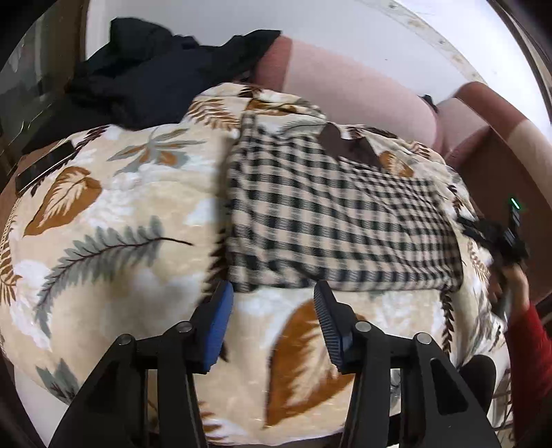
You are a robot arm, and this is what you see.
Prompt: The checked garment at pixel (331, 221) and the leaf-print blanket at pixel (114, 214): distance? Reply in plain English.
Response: Looks like 28.0 cm.

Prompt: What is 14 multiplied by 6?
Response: 14 multiplied by 6 is 84.

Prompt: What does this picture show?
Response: It shows a black gripper pointed at a checked garment laid out on patterned bedding.

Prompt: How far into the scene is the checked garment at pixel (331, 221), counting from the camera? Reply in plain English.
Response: Roughly 26.2 cm from the viewpoint.

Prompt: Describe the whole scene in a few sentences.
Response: A dark and cream checked garment lies spread out on cream bedding printed with leaves and animal-like spots in brown, black and grey-green. A bunched-up black cloth and pink pillows or cushions are behind it, and a dark phone-like object lies at the left. Two black gripper fingers reach in from the bottom edge, and part of a red sleeve shows at the right.

